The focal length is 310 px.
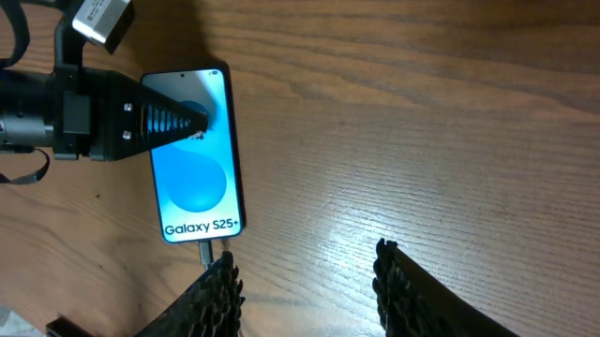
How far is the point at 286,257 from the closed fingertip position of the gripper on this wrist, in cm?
18.8

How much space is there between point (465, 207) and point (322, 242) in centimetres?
11.2

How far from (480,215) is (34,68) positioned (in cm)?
56.6

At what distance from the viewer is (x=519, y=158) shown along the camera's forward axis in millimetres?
186

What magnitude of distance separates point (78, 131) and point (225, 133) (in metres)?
0.11

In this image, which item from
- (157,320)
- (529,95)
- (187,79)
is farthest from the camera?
(187,79)

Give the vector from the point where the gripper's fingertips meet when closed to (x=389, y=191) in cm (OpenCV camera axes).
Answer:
(6.9, -1.7, 13.1)

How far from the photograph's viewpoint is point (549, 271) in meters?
0.19

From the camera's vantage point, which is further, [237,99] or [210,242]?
[210,242]

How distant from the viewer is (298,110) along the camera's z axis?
250 mm

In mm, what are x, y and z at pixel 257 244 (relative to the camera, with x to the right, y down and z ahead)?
(-38, 74, 290)

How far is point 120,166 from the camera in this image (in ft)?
1.21

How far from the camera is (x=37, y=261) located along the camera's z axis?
1.668 ft

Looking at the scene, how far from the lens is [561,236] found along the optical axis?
18.3cm

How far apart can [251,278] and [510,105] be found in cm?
25.6

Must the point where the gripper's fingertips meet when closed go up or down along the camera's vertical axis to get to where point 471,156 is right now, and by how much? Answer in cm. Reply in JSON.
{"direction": "up", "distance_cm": 4.2}

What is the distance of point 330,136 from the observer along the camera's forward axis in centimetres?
24.0

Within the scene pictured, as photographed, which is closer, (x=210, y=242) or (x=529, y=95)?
(x=529, y=95)

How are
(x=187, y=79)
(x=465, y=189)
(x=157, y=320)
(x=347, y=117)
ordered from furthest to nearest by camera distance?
(x=187, y=79) → (x=347, y=117) → (x=465, y=189) → (x=157, y=320)

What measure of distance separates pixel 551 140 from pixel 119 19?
300 mm

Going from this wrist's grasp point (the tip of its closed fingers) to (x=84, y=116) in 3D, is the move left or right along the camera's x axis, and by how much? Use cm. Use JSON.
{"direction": "left", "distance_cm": 14.4}

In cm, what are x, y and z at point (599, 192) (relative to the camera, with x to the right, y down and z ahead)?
(17.2, 1.4, 17.2)

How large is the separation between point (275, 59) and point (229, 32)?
5.4 centimetres

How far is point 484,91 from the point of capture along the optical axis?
0.19m

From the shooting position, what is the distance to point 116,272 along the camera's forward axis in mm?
406

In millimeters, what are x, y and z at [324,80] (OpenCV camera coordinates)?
(22, -67, 236)

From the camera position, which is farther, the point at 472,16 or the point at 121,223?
the point at 121,223
